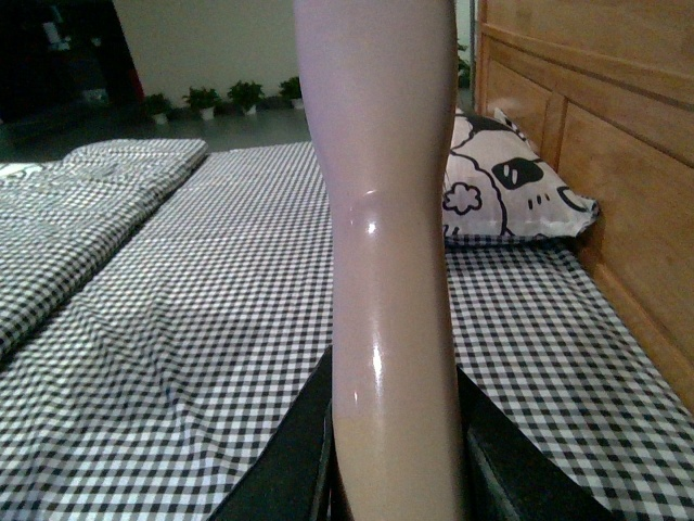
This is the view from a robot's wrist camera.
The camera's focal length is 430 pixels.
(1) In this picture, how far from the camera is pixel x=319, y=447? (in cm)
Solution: 7.1 cm.
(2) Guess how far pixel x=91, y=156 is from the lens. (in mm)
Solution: About 1499 mm from the camera.
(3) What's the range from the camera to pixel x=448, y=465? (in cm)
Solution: Roughly 7.1 cm.
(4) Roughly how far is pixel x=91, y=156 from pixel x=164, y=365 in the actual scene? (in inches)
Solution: ~45.7 in
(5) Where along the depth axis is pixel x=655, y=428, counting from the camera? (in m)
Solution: About 0.492 m from the camera.
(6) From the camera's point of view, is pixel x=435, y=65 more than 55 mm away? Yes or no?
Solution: Yes
